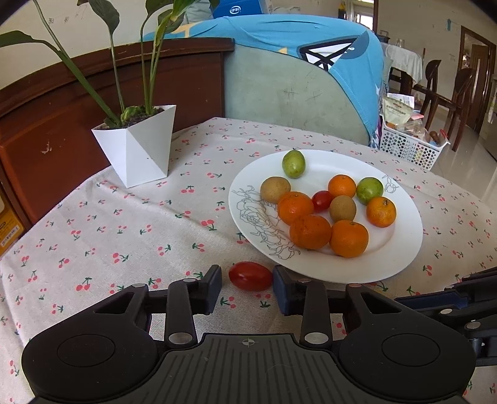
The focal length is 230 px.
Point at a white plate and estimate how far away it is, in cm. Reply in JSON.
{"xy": [401, 249], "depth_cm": 17.1}
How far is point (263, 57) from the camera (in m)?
0.383
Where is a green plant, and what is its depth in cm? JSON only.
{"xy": [133, 113], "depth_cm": 22.8}
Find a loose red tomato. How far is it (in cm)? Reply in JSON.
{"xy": [250, 276], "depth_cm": 15.2}
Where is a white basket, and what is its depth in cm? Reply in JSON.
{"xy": [410, 146], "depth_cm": 98.5}
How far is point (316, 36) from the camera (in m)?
0.310
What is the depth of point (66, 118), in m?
0.200
